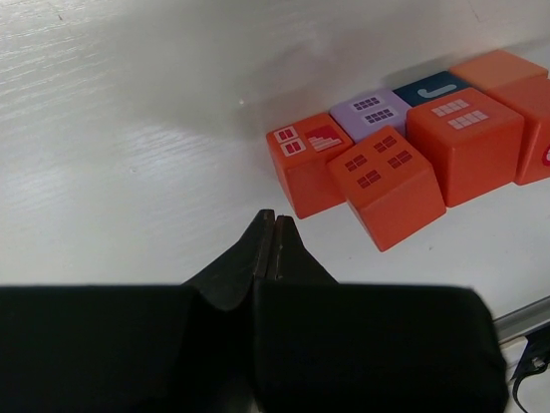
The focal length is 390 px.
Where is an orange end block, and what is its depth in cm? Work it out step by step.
Position in the image: (303, 146)
Endpoints: (300, 120), (333, 206)
Span in pixels = √((333 - 300)² + (206 - 120)²) = 92 px
True span ≈ 4.0 cm
Depth = focal length × true span / span in pixels = 390 × 4.0 / 92 = 17.0 cm
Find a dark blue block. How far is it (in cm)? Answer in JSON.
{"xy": [440, 84], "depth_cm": 17.4}
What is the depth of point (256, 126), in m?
0.170
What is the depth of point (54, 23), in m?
0.126
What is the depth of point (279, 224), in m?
0.128
